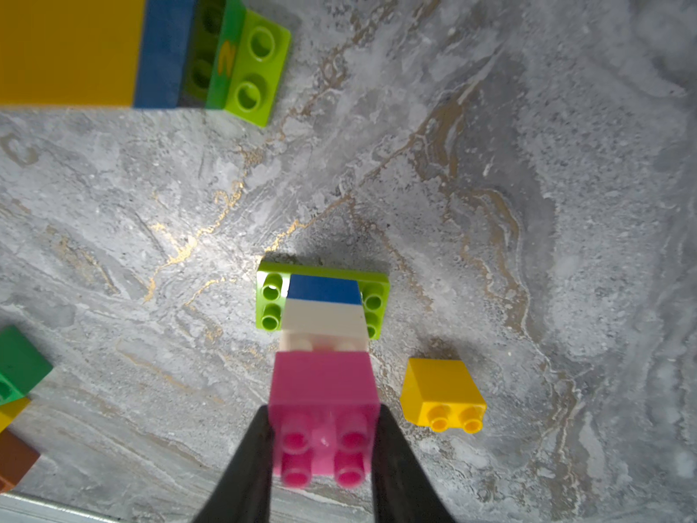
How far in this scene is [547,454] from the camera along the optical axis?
0.217 meters

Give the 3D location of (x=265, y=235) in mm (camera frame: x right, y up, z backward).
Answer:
(-40, 12, -136)

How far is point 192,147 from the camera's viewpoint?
0.118 m

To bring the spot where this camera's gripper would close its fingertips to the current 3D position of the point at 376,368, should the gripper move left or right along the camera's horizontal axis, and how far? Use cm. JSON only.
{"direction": "right", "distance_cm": 2.3}

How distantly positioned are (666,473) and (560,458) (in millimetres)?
82

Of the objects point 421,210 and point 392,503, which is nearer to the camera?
point 392,503

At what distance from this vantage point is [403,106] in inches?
4.70

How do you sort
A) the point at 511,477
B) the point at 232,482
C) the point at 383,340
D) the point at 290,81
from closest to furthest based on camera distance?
1. the point at 232,482
2. the point at 290,81
3. the point at 383,340
4. the point at 511,477

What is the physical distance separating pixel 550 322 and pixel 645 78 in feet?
0.356

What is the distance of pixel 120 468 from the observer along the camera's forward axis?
0.646 ft

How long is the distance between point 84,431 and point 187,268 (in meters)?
0.143

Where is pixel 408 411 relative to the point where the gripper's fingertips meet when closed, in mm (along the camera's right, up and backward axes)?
(40, -29, -73)

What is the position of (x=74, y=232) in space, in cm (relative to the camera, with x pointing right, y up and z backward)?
(-13.0, 1.3, -12.8)

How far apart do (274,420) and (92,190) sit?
4.91 inches

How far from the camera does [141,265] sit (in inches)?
5.40

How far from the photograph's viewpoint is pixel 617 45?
0.118m

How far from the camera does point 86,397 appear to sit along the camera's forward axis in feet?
0.553

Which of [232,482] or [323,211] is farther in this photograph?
[323,211]

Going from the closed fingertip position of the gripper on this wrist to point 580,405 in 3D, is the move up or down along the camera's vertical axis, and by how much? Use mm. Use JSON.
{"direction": "down", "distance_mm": 35}

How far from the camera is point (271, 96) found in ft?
0.345

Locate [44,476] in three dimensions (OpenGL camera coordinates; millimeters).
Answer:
(-219, -145, -196)

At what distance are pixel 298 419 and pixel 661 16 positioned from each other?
0.596 ft

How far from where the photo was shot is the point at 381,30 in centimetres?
10.8

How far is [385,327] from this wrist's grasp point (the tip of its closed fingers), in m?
0.074

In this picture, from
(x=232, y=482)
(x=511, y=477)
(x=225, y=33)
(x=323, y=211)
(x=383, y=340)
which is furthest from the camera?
(x=511, y=477)

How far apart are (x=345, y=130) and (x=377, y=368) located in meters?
0.123

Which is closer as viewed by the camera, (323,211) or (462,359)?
(323,211)
